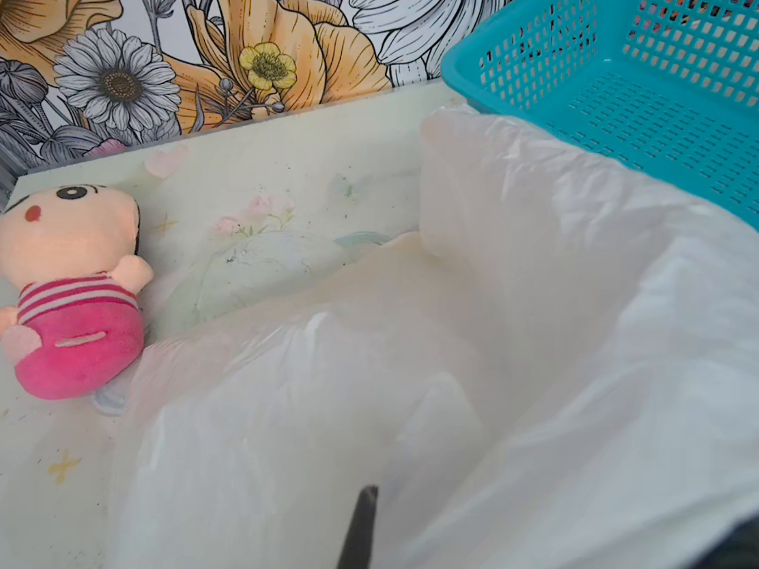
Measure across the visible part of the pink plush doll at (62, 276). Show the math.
Physical size ≈ 16.2 cm
Edge pixels: (61, 398), (63, 186)
Apparent size = √((63 − 61)² + (398 − 186)²) = 212 px
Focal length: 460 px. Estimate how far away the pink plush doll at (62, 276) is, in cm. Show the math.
Distance = focal length × physical size / apparent size = 460 × 16.2 / 212 = 35.2 cm
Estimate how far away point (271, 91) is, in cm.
54.9
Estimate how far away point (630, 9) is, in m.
0.47
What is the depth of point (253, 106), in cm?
55.8
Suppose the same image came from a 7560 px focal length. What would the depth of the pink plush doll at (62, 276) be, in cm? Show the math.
Distance = focal length × physical size / apparent size = 7560 × 16.2 / 212 = 577.7 cm
